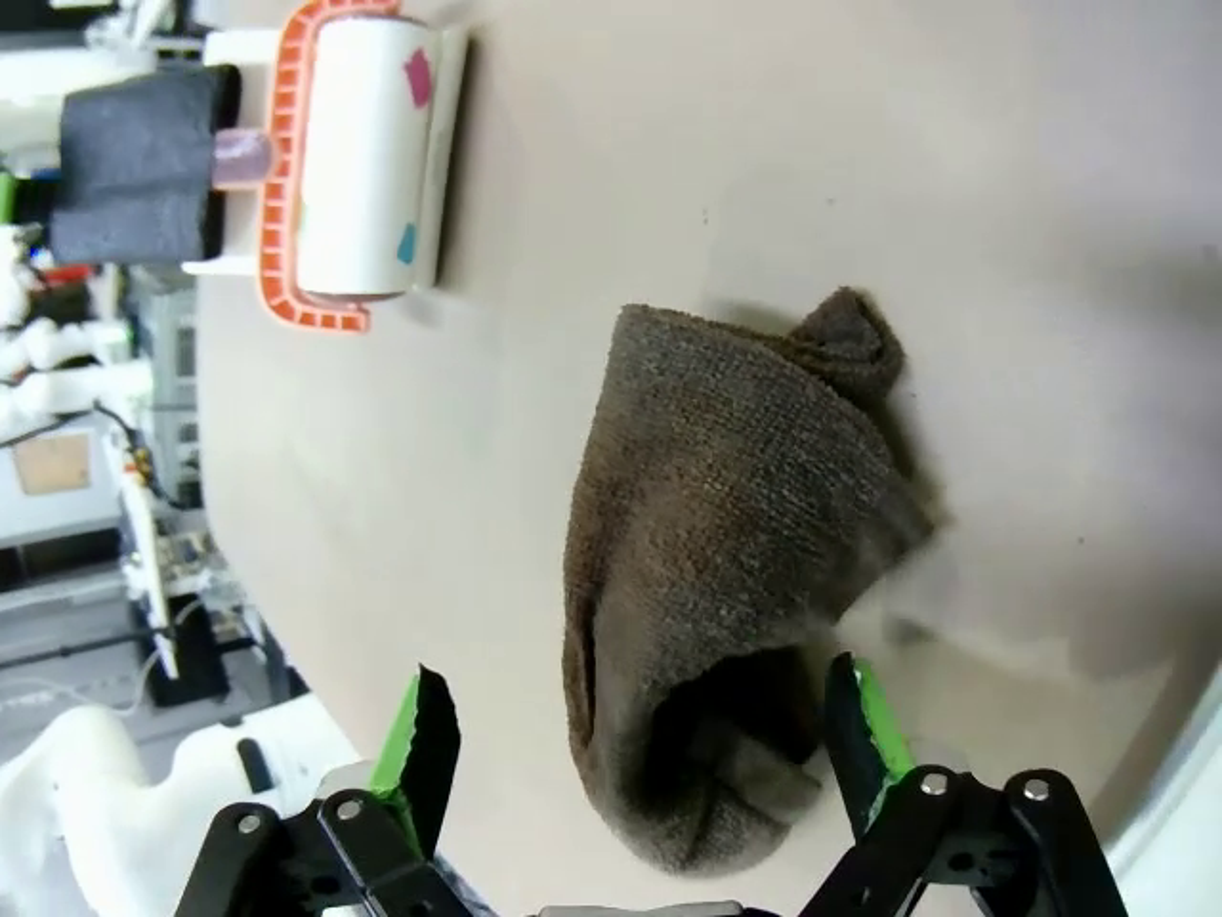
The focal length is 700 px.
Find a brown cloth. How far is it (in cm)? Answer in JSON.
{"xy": [745, 501], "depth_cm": 12.3}
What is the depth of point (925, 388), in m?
0.143
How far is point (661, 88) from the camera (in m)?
0.178
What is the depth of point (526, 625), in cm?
26.3
